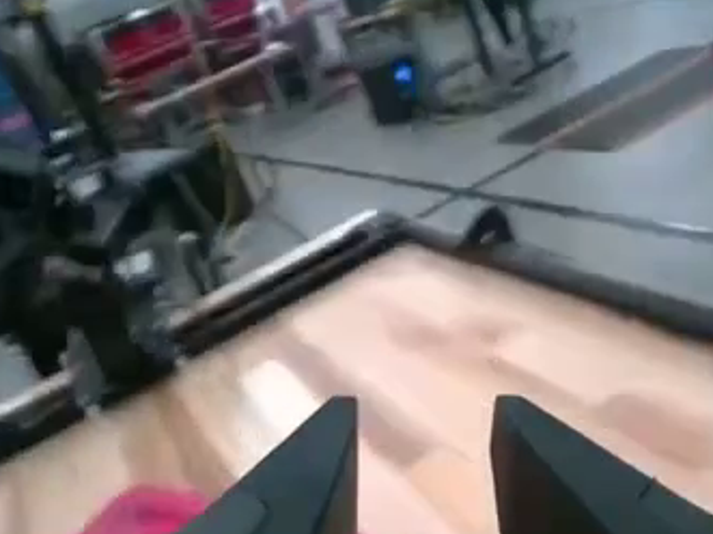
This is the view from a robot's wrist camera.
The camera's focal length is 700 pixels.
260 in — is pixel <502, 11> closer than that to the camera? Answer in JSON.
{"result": true}
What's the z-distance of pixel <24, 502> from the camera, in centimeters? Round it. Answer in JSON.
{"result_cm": 63}
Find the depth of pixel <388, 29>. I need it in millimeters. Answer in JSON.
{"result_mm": 4366}
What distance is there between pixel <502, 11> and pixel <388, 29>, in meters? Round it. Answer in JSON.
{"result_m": 0.69}
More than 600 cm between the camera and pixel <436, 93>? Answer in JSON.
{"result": false}
